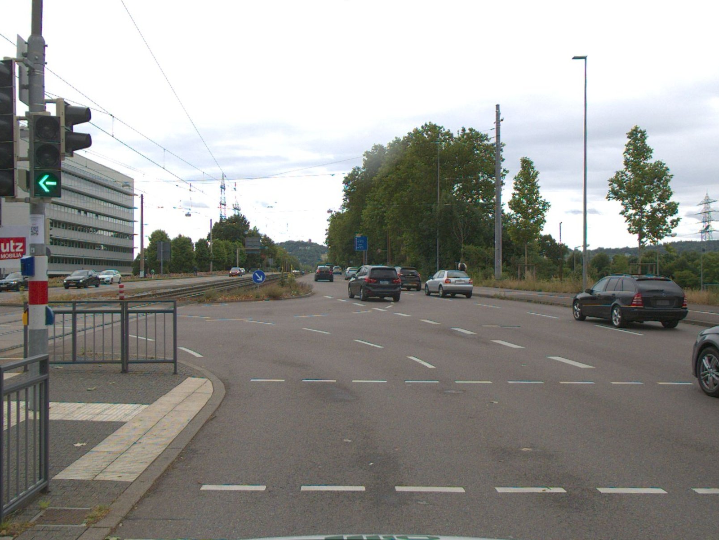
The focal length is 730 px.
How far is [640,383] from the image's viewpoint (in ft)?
33.8

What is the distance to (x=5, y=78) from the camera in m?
7.32

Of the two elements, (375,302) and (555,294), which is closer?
(375,302)

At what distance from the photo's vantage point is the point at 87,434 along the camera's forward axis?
6.70 m

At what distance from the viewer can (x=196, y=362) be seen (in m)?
11.9

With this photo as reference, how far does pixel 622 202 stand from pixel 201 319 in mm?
23892

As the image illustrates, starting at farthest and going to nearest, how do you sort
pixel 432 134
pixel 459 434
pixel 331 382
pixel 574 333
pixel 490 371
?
1. pixel 432 134
2. pixel 574 333
3. pixel 490 371
4. pixel 331 382
5. pixel 459 434

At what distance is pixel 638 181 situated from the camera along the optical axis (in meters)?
34.9

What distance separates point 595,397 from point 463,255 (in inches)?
1960

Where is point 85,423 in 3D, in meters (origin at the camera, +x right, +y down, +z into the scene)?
(-2.71, 1.44, 7.13)

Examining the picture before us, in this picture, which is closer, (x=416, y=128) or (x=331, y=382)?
(x=331, y=382)

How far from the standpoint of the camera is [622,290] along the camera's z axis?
67.2 feet

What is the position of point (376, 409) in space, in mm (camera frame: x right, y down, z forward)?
(194, 1507, 8228)

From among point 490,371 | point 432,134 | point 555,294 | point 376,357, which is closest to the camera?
point 490,371

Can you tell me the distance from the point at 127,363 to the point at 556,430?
6179 millimetres

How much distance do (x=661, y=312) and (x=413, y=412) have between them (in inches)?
528

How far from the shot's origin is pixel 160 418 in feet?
24.3

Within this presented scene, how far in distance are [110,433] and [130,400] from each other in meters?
1.61

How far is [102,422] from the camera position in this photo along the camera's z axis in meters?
7.14

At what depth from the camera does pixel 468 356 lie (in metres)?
13.3

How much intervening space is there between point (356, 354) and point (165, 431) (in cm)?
687

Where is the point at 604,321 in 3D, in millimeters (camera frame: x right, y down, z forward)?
(7609, 1520, 22748)
